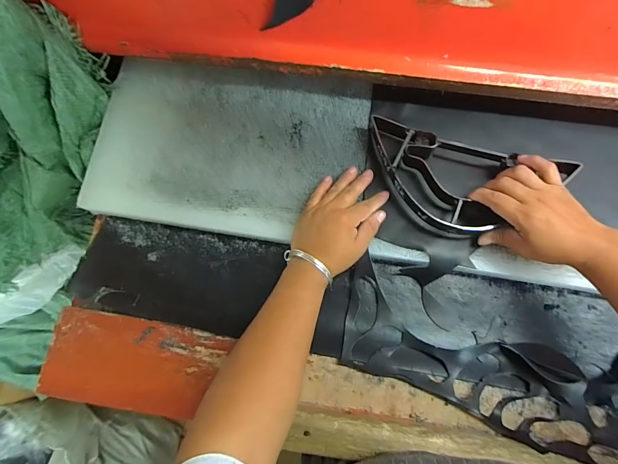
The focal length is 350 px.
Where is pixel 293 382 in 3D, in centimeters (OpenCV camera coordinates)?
(-1.5, 15.7, 36.5)

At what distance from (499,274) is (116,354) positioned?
1.650 feet

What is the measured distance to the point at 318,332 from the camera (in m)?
0.457

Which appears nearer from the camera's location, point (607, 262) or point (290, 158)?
point (607, 262)

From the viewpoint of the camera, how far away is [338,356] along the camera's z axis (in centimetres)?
44.2

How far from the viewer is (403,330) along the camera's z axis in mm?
451

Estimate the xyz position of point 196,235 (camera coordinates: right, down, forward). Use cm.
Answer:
(-15.8, 0.5, 51.9)

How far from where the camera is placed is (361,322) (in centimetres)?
46.0

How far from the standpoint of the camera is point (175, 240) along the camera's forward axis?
521mm

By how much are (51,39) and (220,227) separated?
0.299m

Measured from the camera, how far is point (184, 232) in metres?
0.523

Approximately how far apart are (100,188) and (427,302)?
0.469 metres

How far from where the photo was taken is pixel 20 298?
878 millimetres

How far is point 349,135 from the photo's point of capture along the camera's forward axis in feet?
1.599

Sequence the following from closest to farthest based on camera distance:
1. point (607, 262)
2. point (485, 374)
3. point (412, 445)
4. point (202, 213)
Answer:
point (607, 262) → point (412, 445) → point (485, 374) → point (202, 213)

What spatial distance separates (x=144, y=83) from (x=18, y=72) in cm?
14.4

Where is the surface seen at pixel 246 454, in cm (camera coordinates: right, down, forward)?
(-5.4, 19.8, 31.6)

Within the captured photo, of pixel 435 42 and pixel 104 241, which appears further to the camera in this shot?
pixel 104 241

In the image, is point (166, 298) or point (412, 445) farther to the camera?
point (166, 298)

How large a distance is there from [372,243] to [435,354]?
162mm

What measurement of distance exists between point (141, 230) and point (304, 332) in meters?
0.297

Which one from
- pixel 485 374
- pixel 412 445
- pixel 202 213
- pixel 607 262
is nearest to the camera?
pixel 607 262

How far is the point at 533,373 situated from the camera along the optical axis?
1.322 ft
